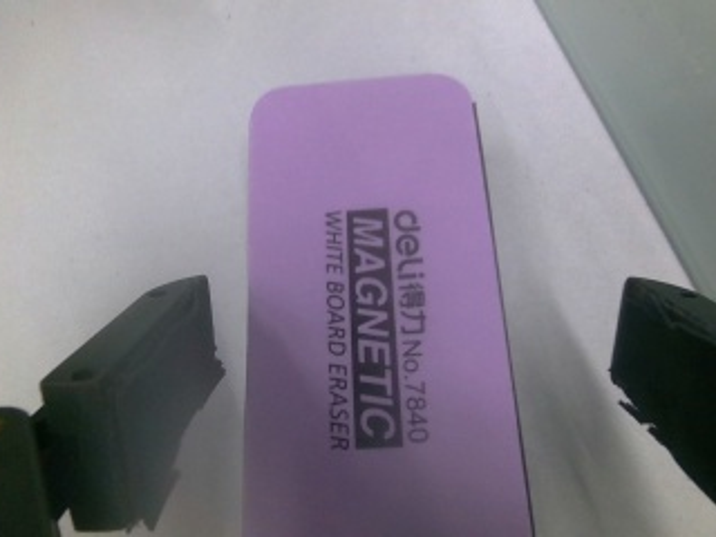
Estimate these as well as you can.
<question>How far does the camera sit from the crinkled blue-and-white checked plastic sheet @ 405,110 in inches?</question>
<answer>No crinkled blue-and-white checked plastic sheet in this image</answer>
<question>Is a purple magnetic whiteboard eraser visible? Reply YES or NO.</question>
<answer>YES</answer>
